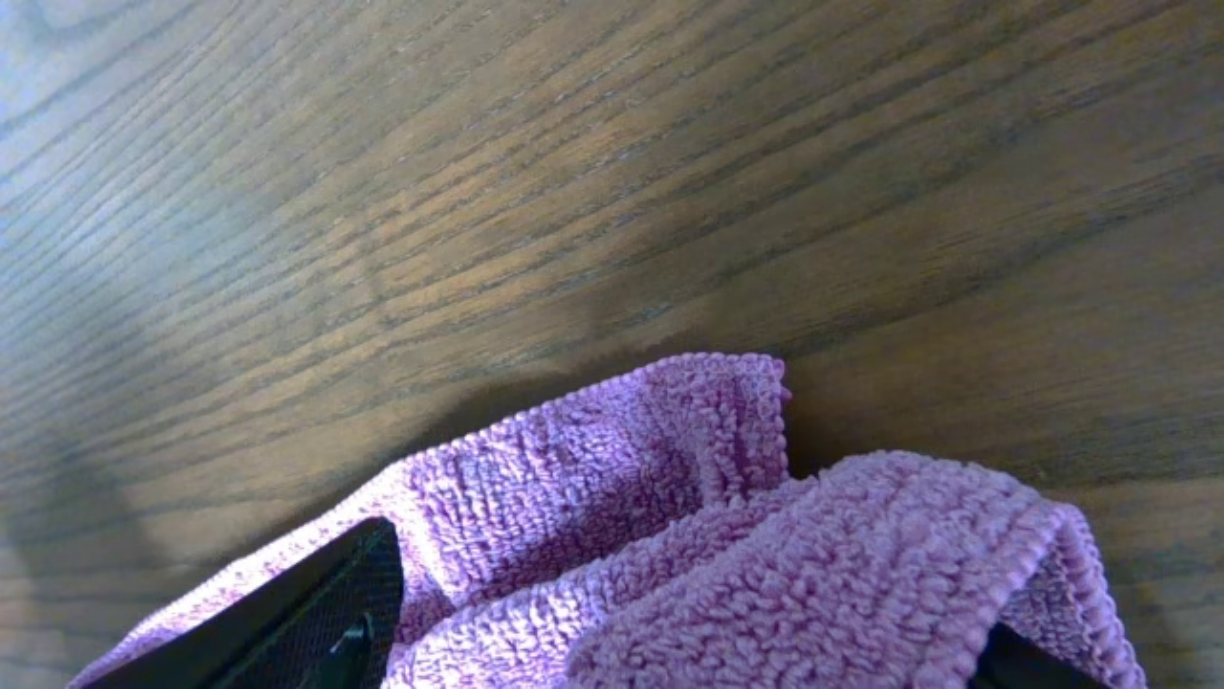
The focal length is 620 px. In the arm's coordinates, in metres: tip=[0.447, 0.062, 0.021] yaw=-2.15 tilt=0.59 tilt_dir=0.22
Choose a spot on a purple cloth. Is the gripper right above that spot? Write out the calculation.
Purple cloth: pixel (626, 561)
Spot straight below the gripper: (637, 544)
Gap right in the image ~ -0.002 m
Gap up in the image ~ -0.004 m
Image right, in the arm's axes = (cos(yaw), sin(yaw)) = (cos(-2.15), sin(-2.15)) = (-0.547, -0.837)
Image up, in the arm's axes = (-sin(yaw), cos(yaw)) = (0.837, -0.547)
Move = gap right * image right + gap up * image up = -0.002 * (-0.547, -0.837) + (-0.004) * (0.837, -0.547) = (-0.002, 0.004) m
New position = tip + move = (0.447, 0.062) + (-0.002, 0.004) = (0.445, 0.066) m
Distance to move = sqrt((-0.002)**2 + 0.004**2) = 0.004 m
Lined up (within 0.02 m)? 0.004 < 0.02, so yes
